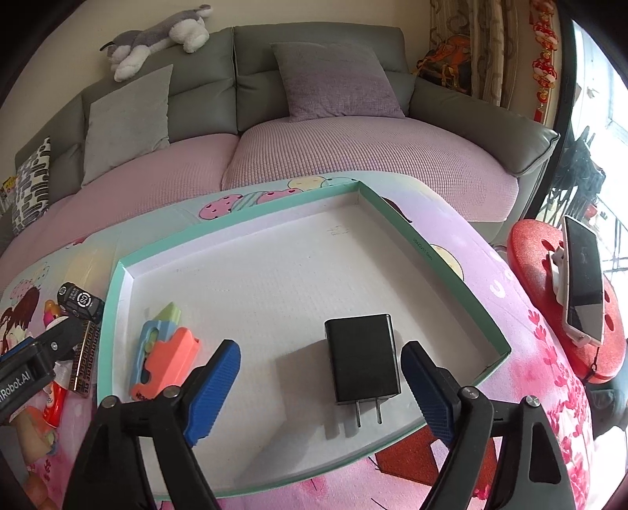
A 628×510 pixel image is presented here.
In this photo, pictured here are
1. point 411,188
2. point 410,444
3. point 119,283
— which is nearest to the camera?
point 410,444

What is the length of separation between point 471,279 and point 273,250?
194mm

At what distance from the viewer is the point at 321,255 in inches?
8.79

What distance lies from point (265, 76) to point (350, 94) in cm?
33.8

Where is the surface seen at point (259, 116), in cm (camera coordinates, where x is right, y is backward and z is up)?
(-21.6, -72.1, 58.6)

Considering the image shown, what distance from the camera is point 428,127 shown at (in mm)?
614

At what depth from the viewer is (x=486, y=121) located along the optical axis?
20.77 inches

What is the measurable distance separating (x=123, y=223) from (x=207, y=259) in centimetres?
24.7

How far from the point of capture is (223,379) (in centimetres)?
9.0

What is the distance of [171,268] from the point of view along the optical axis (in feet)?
0.732

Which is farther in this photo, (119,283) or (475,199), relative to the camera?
(475,199)

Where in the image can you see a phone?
[582,278]

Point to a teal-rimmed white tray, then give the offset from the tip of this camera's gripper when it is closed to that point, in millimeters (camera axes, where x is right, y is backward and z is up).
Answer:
[448, 270], offset (102, -43, 42)

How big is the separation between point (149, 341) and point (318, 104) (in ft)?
2.480

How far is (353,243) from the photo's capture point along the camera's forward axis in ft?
0.758

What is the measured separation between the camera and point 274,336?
0.174m

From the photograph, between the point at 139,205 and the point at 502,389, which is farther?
the point at 139,205

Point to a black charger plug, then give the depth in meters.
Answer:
[362,359], 0.130 meters

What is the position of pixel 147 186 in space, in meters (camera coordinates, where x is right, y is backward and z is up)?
(-0.375, -0.404, 0.199)

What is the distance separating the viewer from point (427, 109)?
722mm
